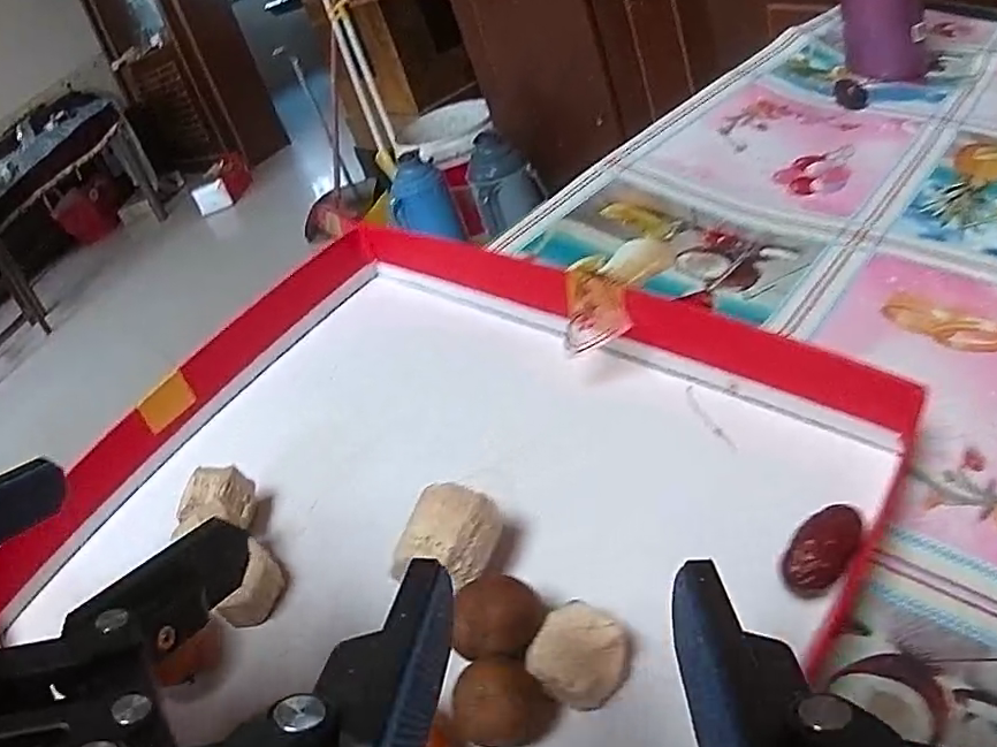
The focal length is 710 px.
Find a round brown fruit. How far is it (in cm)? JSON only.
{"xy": [496, 610], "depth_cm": 16.9}
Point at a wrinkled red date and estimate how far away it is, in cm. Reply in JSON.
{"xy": [822, 548], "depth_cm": 17.0}
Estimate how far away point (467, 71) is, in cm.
206.5
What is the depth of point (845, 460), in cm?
20.5
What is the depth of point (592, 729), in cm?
16.3
